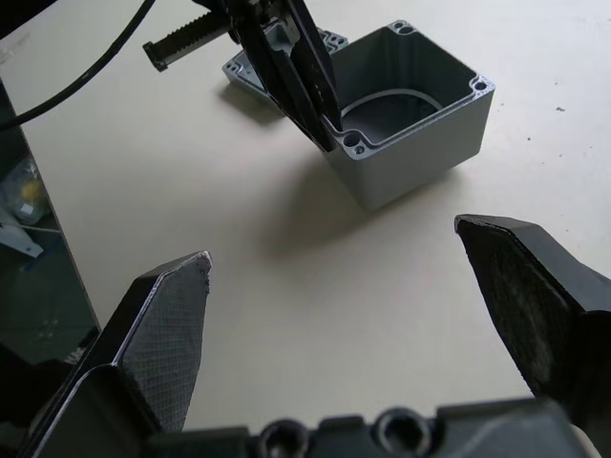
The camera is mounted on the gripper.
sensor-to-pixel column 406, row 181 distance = 201 mm
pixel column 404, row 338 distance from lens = 175 mm
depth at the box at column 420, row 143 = 182 mm
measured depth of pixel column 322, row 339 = 185 mm
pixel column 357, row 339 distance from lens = 181 mm
